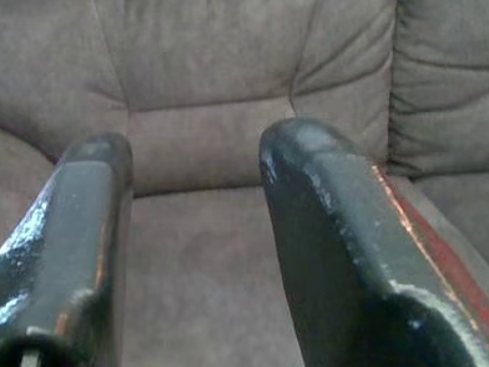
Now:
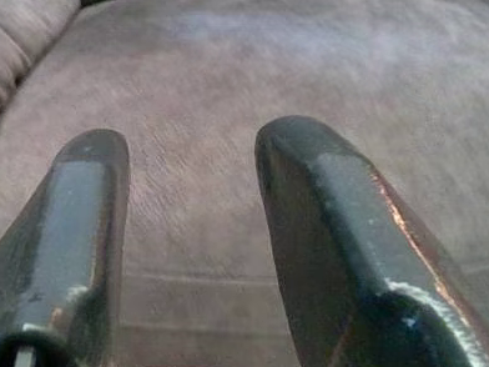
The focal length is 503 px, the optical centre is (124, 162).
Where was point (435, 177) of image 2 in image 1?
out of view
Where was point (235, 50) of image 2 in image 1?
[231, 363]
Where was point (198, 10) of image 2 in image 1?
[197, 267]
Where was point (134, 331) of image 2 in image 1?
out of view
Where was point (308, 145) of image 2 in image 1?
on the gripper
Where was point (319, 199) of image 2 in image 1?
on the gripper
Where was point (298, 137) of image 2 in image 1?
on the gripper
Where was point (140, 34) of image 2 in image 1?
[140, 310]
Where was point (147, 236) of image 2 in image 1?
out of view
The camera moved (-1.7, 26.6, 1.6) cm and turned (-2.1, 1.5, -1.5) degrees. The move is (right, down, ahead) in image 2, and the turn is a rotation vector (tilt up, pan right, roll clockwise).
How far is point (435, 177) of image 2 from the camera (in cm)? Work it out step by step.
Match in image 1: out of view, so can't triangulate
Depth by eye ≈ 32.6 cm
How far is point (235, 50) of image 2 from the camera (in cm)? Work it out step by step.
Match in image 1: (231, 363)
Lens distortion: small
Without the rotation = (231, 363) rotated by (2.1, -1.5, 1.5) degrees = (211, 343)
Disparity in y = 343 − 50 = 293 px
Pixels from centre = 343 − 162 = 181 px
Depth = (focal length × move down − pixels from centre × move ahead) ÷ disparity = (503 × 26.6 − 181 × 1.6) ÷ 293 = (13379.8 − 289.6) ÷ 293 = 13090.2 ÷ 293 = 44.7 cm
